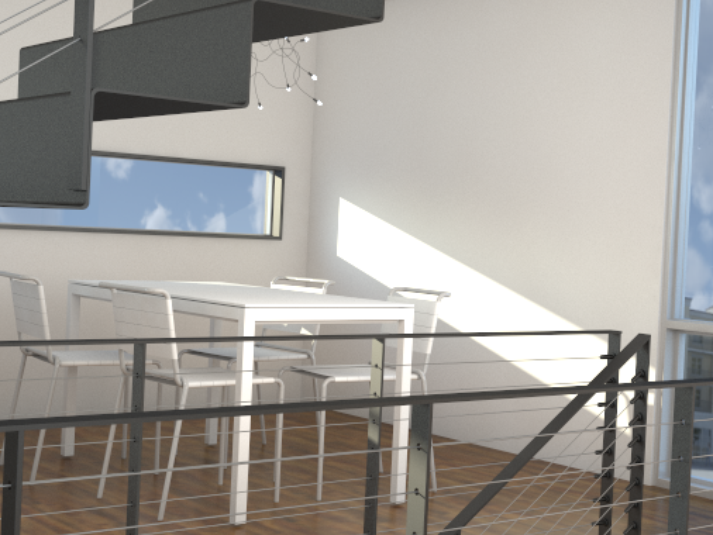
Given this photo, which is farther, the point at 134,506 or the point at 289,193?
the point at 289,193

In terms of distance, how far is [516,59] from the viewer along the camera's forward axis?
5.73 m

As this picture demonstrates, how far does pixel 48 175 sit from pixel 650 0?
373cm

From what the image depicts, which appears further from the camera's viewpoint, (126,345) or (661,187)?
(661,187)

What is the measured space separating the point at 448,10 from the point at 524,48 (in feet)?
1.99

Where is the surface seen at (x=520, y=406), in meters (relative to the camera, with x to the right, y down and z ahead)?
(0.75, 0.63, 5.66)

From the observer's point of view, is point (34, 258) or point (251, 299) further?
point (34, 258)

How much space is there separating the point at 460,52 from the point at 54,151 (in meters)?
4.38

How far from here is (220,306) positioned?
423 cm

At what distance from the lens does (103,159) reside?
21.2ft

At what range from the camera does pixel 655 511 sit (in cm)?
454

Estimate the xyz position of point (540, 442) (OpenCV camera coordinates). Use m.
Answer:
(0.52, 0.50, 3.53)

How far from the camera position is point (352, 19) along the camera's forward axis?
2036 millimetres

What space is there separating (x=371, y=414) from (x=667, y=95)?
2.32 meters

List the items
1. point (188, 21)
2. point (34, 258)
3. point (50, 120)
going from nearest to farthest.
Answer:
point (50, 120) < point (188, 21) < point (34, 258)

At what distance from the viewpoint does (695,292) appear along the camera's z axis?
16.2 ft

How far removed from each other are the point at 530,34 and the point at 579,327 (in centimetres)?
137

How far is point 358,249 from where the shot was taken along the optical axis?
22.0ft

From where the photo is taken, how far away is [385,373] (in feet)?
15.6

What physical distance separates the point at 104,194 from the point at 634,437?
3.54m

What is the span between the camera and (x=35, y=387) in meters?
6.23

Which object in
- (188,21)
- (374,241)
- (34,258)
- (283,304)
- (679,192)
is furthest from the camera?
(374,241)

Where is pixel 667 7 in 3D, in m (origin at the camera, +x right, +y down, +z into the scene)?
(1.27, -1.06, 5.00)
